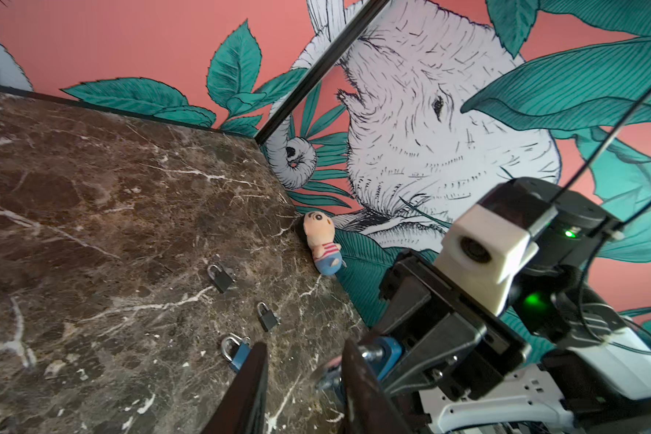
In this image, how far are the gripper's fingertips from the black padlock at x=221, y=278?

About 385 millimeters.

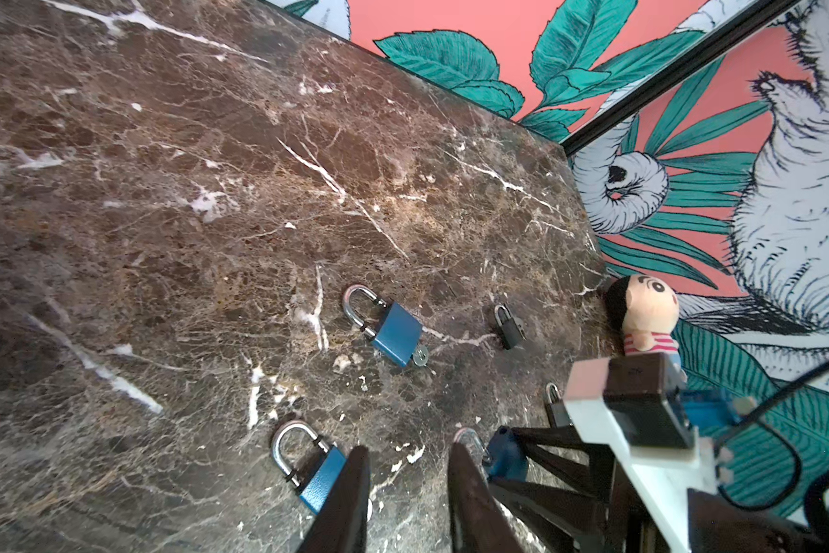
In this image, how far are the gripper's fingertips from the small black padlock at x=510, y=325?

About 339 millimeters.

